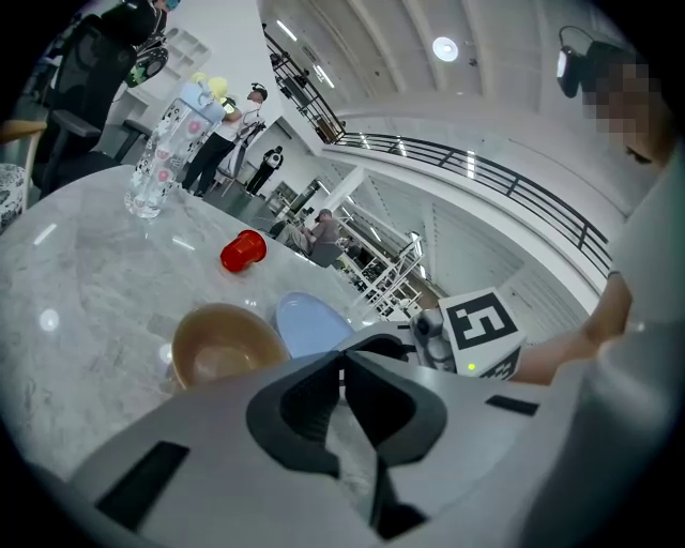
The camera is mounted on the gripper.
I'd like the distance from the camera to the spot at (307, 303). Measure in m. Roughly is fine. 0.4 metres.
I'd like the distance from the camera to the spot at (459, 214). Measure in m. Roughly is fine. 1.9 metres.
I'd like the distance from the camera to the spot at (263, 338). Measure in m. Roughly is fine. 0.2 metres.
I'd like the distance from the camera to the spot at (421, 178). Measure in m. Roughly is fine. 2.2 metres.
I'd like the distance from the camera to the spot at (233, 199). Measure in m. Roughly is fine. 2.8 metres.
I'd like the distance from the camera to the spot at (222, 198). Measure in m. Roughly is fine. 2.4 metres.
